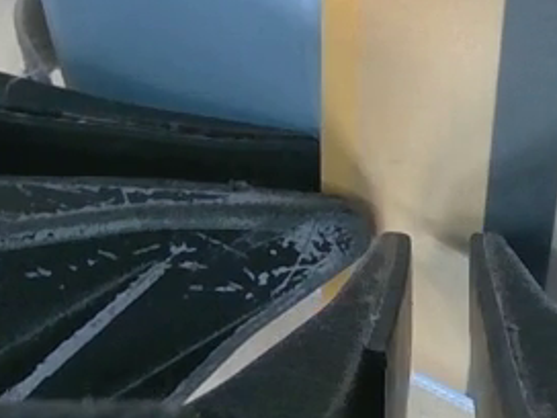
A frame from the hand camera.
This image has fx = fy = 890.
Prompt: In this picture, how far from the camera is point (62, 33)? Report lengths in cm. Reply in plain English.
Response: Depth: 18.5 cm.

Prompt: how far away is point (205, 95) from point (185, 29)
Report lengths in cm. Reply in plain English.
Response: That's roughly 1.3 cm.

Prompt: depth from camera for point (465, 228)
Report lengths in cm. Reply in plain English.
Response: Around 15.1 cm.

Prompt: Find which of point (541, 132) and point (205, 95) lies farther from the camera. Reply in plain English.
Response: Point (205, 95) is more distant.

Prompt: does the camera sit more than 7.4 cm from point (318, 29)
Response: Yes

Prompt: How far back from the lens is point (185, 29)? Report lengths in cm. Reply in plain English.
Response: Approximately 17.0 cm.

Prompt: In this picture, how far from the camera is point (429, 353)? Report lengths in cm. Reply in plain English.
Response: The camera is 17.3 cm from point (429, 353).

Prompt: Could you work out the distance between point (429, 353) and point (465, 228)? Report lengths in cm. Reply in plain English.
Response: Just about 3.3 cm.

